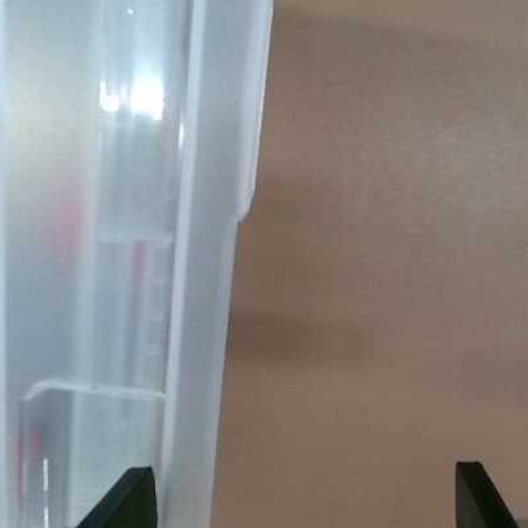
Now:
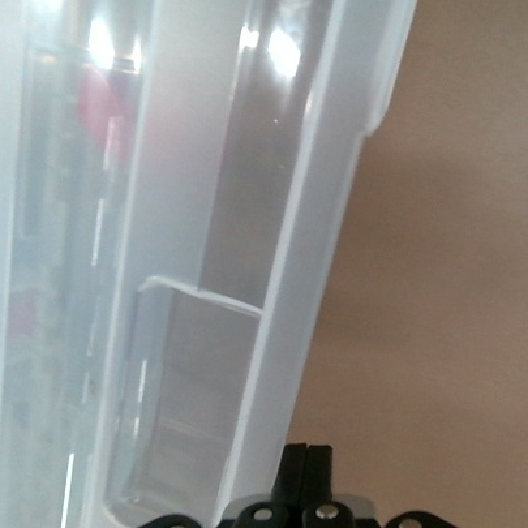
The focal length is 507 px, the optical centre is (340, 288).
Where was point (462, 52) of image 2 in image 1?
[433, 149]
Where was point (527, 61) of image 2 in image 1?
[490, 154]
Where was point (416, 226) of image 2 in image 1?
[407, 305]
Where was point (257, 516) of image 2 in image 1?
on the gripper
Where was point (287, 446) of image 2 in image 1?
on the gripper
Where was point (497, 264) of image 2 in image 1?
[482, 329]
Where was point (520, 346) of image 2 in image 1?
[509, 397]
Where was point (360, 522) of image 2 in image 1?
on the gripper
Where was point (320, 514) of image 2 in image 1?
on the gripper
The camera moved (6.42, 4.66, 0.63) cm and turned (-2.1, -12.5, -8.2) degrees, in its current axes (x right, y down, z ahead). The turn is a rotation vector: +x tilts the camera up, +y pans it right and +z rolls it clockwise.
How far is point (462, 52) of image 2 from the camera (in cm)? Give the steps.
In image 1: (433, 149)
Lens distortion: small
With the camera's turn undone = (433, 149) rotated by (2.1, 12.5, 8.2) degrees = (578, 142)
Shift in x = 578 - 462 = 116 px
Pixels from centre = 578 - 340 = 238 px
Depth = (focal length * move right - pixels from centre * move ahead) / shift = (507 * 6.42 - 238 * 0.63) / 116 = (3254.94 - 149.94) / 116 = 3105 / 116 = 26.8 cm
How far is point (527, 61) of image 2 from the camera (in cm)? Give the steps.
In image 1: (490, 154)
Lens distortion: small
With the camera's turn undone = (490, 154) rotated by (2.1, 12.5, 8.2) degrees = (645, 153)
Shift in x = 645 - 527 = 118 px
Pixels from centre = 645 - 340 = 305 px
Depth = (focal length * move right - pixels from centre * move ahead) / shift = (507 * 6.42 - 305 * 0.63) / 118 = (3254.94 - 192.15) / 118 = 3062.79 / 118 = 26.0 cm
